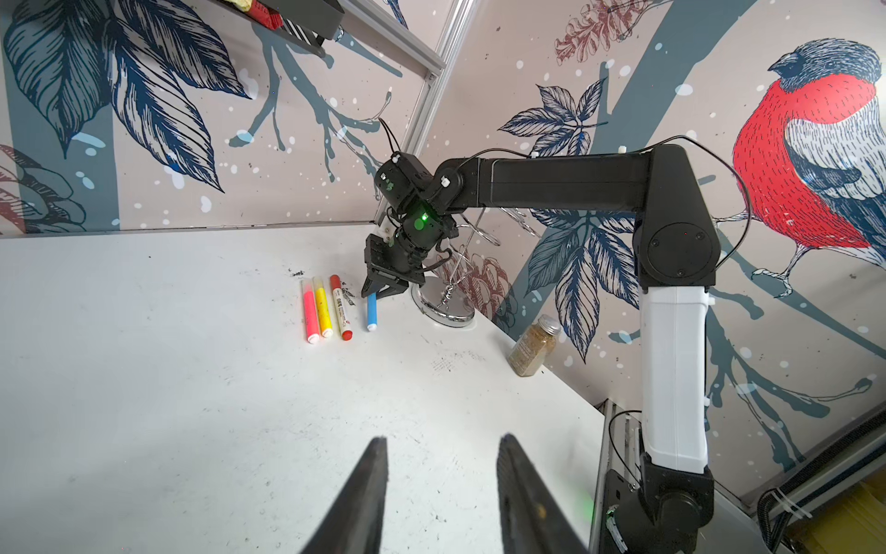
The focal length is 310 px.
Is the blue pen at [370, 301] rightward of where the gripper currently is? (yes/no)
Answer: no
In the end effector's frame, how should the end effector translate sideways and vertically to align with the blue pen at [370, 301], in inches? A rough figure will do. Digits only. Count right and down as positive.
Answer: (-5, 8)
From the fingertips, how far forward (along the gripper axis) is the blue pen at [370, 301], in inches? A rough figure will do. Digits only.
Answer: 15
